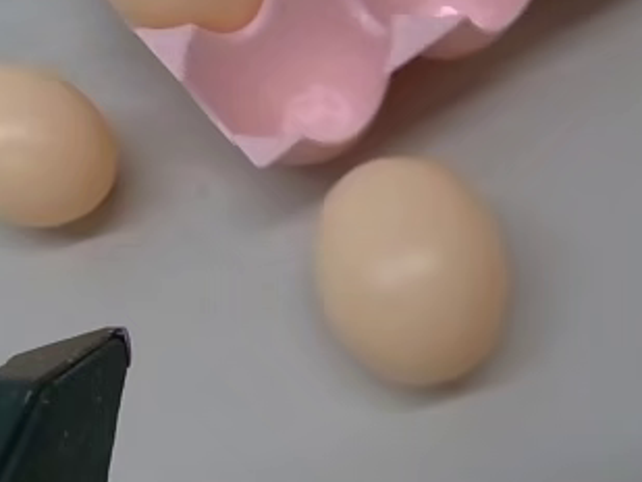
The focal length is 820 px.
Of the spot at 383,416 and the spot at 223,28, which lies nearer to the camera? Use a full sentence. Between the spot at 383,416 and the spot at 223,28, the lens is nearest to the spot at 383,416.
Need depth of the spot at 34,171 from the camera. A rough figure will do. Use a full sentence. The distance between the camera and the spot at 34,171 comes out to 194 mm.
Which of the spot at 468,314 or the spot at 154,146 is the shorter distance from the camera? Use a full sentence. Of the spot at 468,314 and the spot at 154,146, the camera is closer to the spot at 468,314.
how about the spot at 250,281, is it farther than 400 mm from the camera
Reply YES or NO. NO
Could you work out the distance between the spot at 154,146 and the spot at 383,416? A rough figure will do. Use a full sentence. Measured point to point, the spot at 154,146 and the spot at 383,416 are 100 mm apart.
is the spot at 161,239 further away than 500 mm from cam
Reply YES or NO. NO
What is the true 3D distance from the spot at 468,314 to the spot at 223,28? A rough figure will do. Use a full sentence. The Euclidean distance from the spot at 468,314 to the spot at 223,28 measures 101 mm.
